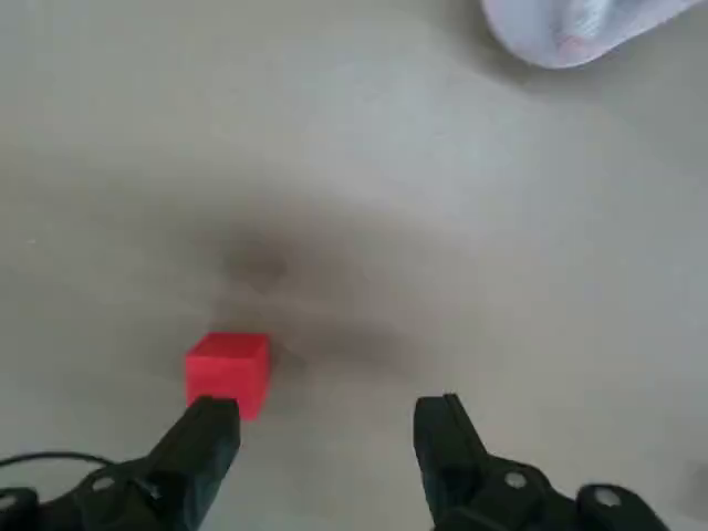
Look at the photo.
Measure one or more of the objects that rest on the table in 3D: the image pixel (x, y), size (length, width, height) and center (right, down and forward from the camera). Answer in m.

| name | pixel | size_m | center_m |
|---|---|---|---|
| red cube | [236, 366] | [0.038, 0.034, 0.037] | [-0.066, 0.057, 0.231] |

